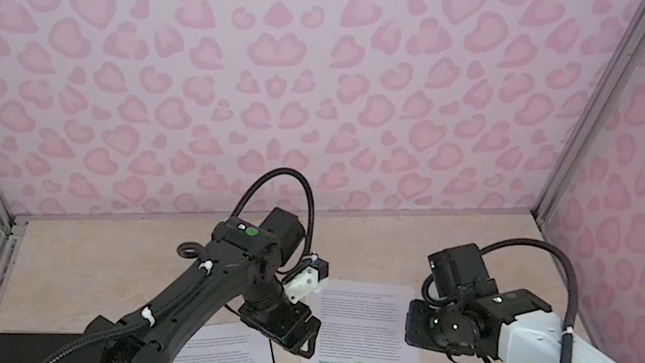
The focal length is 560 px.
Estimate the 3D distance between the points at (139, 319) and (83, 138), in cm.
63.6
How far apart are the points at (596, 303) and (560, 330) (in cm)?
64.3
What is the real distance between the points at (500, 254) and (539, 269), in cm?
43.7
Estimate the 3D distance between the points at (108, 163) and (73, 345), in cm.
71.5
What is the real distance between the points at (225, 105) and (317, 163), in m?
0.23
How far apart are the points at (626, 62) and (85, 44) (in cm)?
92.8
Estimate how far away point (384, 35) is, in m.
0.97
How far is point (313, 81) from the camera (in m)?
1.03
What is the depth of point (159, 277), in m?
1.13
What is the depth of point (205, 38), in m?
0.96
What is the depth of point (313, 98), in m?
1.05
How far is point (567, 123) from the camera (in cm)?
110.0
